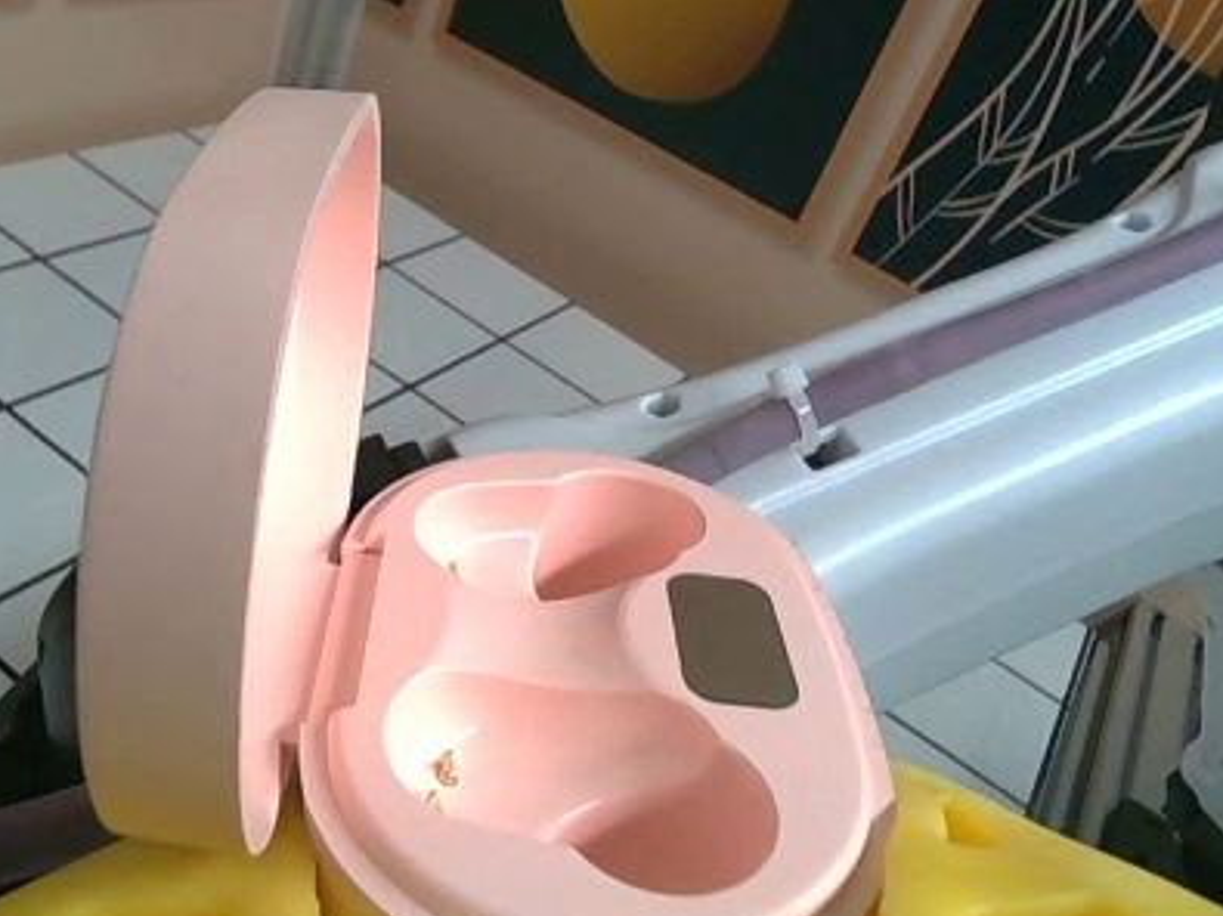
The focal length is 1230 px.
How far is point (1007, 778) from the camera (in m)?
0.616
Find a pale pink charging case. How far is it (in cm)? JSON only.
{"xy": [558, 694], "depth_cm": 8.5}
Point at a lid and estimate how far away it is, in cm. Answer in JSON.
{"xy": [224, 462], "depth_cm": 6.6}
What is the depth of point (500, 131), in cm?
93.2
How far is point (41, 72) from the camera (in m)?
0.776
